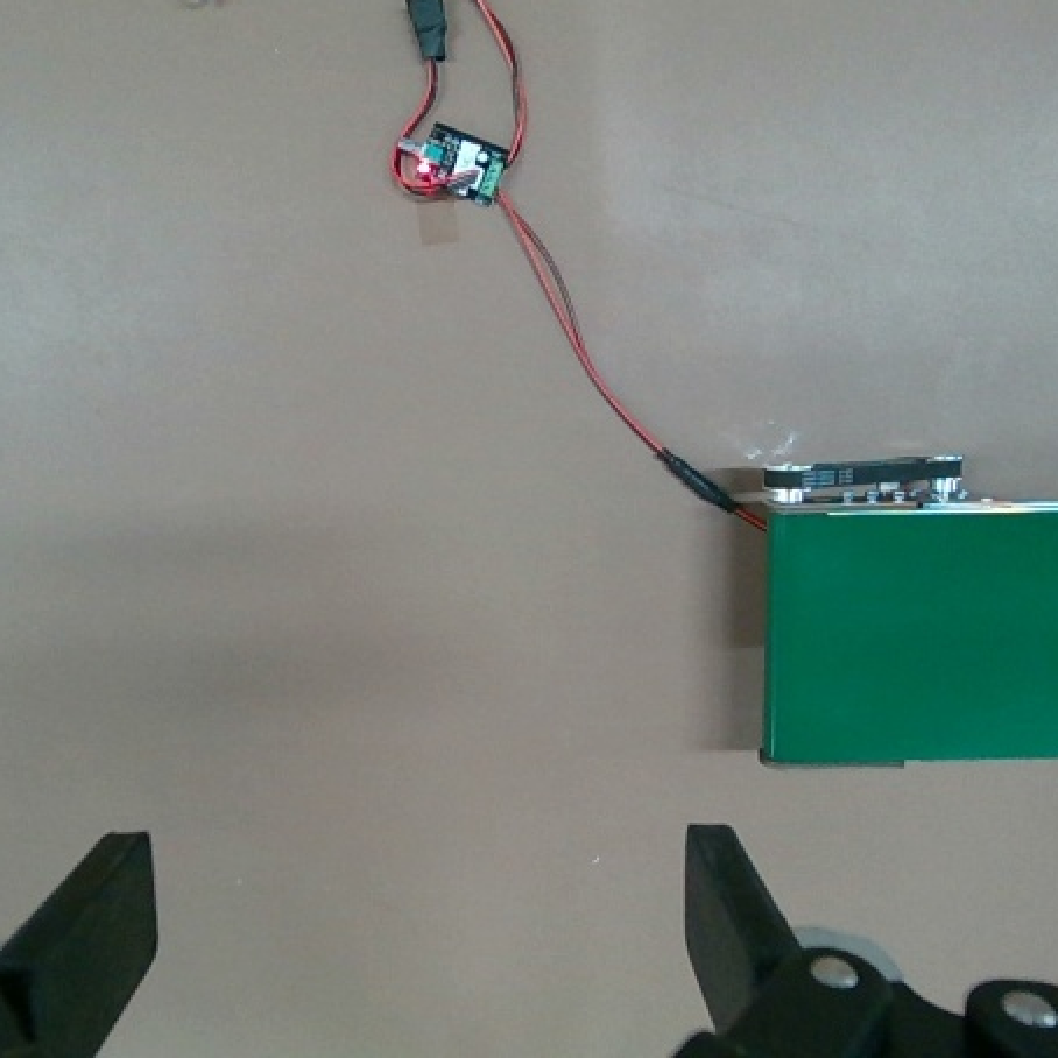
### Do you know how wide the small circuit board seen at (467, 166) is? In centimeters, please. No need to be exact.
About 3 centimeters.

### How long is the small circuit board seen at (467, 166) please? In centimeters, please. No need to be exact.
About 5 centimeters.

